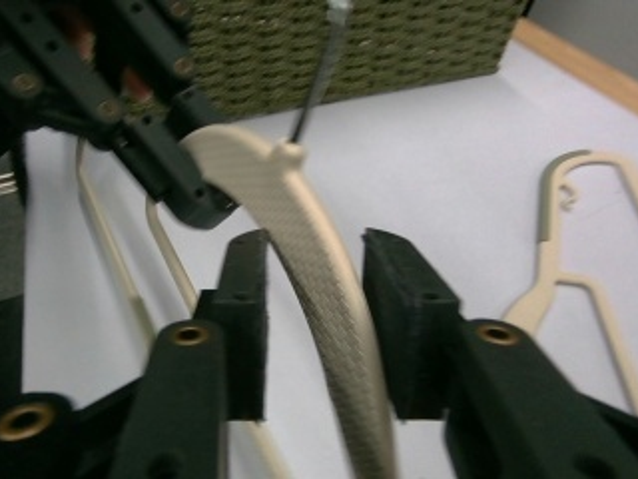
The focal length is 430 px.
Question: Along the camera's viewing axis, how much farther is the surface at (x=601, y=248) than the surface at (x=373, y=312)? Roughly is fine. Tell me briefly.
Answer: Around 19 centimetres deeper.

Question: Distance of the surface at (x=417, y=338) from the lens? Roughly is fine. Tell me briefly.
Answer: That's 8 centimetres.

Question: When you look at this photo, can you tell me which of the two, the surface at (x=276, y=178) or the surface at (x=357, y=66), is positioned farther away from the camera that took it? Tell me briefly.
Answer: The surface at (x=357, y=66) is deeper.

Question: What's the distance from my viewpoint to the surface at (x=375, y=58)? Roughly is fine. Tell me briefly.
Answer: It's about 37 centimetres away.

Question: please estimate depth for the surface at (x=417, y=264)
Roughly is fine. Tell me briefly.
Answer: It's roughly 9 centimetres from the lens.

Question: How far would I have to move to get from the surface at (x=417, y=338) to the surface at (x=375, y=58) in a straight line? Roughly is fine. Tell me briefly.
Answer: Best guess: 34 centimetres.

